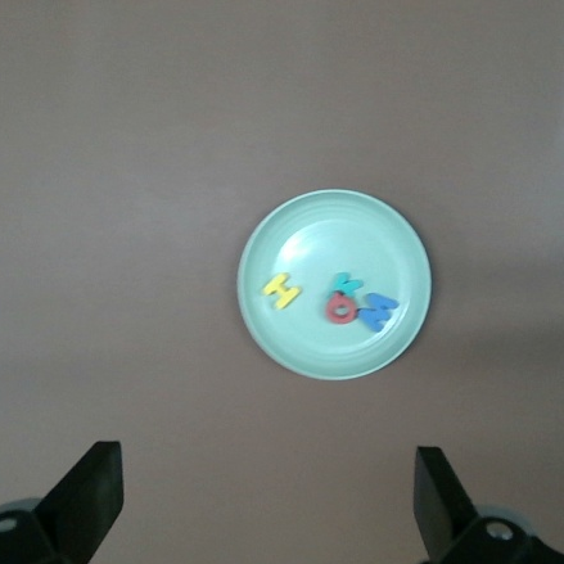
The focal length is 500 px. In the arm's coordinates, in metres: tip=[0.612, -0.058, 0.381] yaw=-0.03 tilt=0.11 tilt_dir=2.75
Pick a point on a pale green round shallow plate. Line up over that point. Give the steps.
Pale green round shallow plate: at (326, 233)
Where the gripper would land: (327, 321)
Offset right in the picture ≈ 0.001 m
Offset up in the picture ≈ 0.096 m
Picture right, in the arm's axes = (cos(yaw), sin(yaw)) = (cos(-0.03), sin(-0.03)) = (1.000, -0.030)
Picture up, in the arm's axes = (-sin(yaw), cos(yaw)) = (0.030, 1.000)
Move = offset right * picture right + offset up * picture up = 0.001 * (1.000, -0.030) + 0.096 * (0.030, 1.000) = (0.004, 0.096) m
Goal = tip + move = (0.612, -0.058) + (0.004, 0.096) = (0.616, 0.038) m
Length of the move = sqrt(0.004^2 + 0.096^2) = 0.096 m
Already lined up (within 0.02 m)? 0.096 >= 0.02, so no
